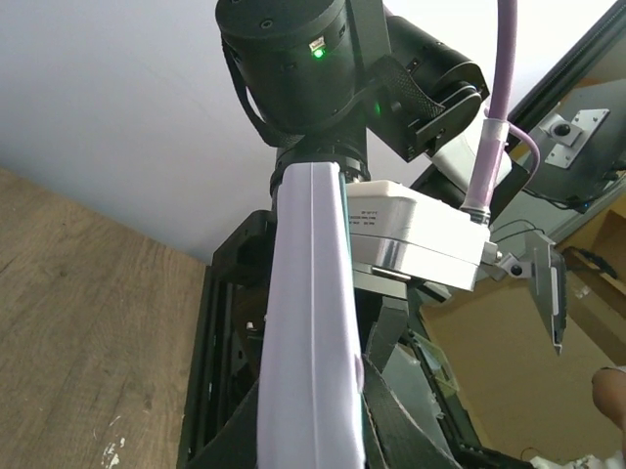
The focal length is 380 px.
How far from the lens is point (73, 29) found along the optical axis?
1.807ft

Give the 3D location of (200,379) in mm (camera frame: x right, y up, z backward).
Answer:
(-158, -192, -516)

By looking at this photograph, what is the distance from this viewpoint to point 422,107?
21.9 cm

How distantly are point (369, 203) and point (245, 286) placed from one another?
0.313 ft

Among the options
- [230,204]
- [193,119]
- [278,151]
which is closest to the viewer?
[278,151]

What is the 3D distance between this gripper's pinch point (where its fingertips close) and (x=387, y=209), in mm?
56

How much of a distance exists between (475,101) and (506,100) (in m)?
0.088

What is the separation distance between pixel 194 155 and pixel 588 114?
0.731 m

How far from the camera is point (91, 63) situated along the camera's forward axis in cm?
57.6

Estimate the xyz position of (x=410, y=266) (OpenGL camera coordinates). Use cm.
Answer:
(2.9, -0.9, -11.9)

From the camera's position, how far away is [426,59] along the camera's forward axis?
227mm

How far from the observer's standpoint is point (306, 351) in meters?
0.069

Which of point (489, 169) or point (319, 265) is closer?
point (319, 265)

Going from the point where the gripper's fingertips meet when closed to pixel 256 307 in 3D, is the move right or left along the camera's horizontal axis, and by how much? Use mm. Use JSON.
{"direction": "left", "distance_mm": 30}

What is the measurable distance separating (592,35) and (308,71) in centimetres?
73.5

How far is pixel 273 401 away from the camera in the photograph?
6.4 centimetres

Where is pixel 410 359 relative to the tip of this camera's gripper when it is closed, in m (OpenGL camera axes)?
(0.227, -0.260, -0.835)

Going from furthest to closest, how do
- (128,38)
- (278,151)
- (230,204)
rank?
(230,204), (128,38), (278,151)

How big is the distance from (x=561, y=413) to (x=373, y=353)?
325.7cm

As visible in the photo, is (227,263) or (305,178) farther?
(227,263)

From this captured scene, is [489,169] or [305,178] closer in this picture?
[305,178]

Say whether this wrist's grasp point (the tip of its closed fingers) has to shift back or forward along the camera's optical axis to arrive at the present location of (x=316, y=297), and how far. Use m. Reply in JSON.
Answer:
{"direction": "back", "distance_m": 0.018}

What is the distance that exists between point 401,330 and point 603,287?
12.626 ft

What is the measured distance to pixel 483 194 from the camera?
15.0 centimetres

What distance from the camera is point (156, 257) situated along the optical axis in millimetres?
646

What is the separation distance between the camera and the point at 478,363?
10.436ft

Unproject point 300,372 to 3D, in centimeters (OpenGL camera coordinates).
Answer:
(-0.3, -2.3, -6.7)
